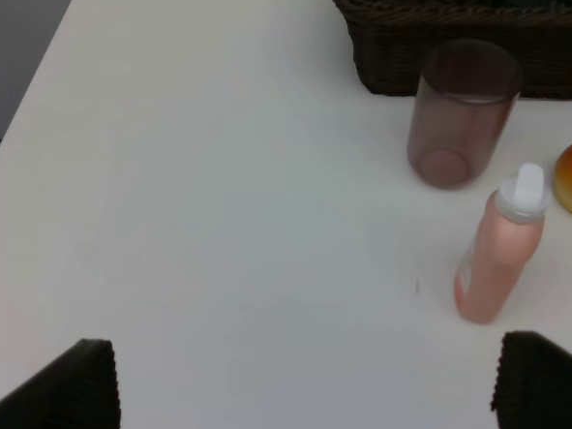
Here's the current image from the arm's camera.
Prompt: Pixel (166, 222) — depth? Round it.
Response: Pixel (166, 222) sits about 18 inches away.

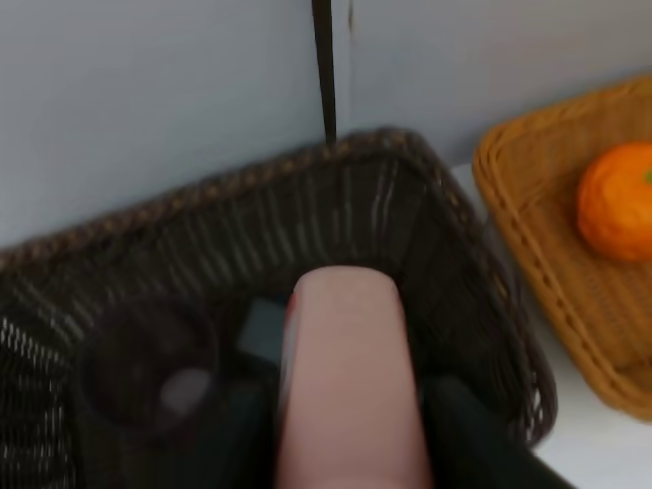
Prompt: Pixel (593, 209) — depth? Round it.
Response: Pixel (593, 209) sits about 17 inches away.

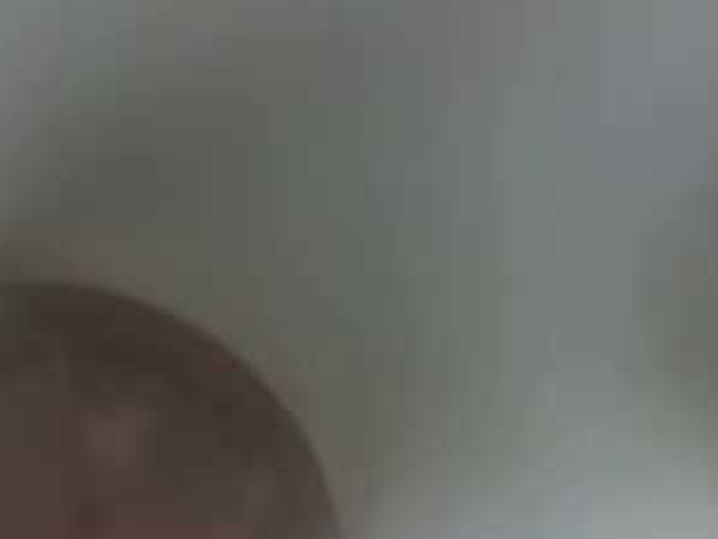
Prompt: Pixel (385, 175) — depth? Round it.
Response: Pixel (385, 175) sits about 7 inches away.

